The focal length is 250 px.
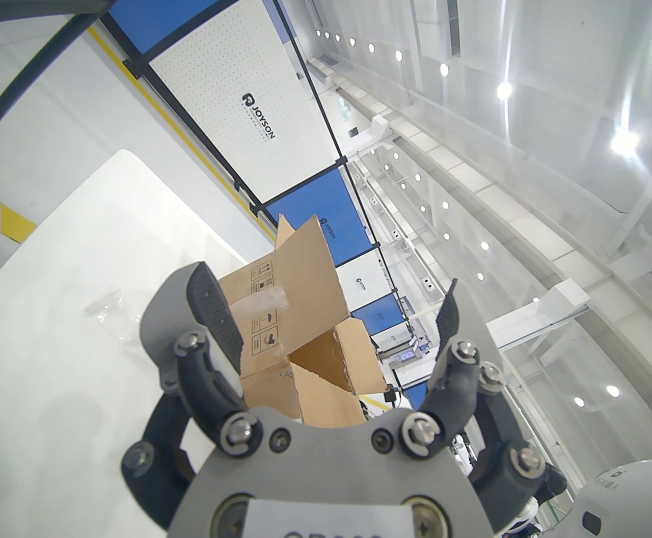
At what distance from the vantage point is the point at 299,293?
0.399 m

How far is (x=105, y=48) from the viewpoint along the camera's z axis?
1.458 meters

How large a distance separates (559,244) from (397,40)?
615.0 centimetres

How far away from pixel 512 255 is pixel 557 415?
13.033 feet

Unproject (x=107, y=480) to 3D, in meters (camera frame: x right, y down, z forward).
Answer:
(-0.227, 0.213, 0.220)

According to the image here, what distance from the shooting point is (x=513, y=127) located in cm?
459.3

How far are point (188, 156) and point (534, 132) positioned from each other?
18.763ft

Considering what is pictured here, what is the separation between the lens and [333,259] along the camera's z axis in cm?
363.2

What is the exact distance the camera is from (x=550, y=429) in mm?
5209

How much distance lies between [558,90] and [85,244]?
5.870 m

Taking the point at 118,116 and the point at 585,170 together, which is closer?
the point at 118,116

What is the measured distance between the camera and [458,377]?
0.239 ft

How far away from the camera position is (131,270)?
35.9cm

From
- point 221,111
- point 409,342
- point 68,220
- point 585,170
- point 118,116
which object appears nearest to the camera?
point 68,220

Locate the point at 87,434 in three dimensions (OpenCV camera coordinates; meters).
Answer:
(-0.248, 0.168, 0.224)

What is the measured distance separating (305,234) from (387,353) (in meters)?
6.249

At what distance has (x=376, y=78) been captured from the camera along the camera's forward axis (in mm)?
7439

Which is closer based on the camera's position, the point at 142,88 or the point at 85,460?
the point at 85,460

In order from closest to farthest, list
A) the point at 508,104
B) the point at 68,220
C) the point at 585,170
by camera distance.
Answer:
the point at 68,220
the point at 585,170
the point at 508,104

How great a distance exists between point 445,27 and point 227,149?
17.783 feet

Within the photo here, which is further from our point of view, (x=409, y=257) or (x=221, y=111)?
(x=409, y=257)

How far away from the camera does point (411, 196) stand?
7865 millimetres

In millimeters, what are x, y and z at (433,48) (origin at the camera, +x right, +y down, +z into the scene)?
(2216, -4850, 5024)
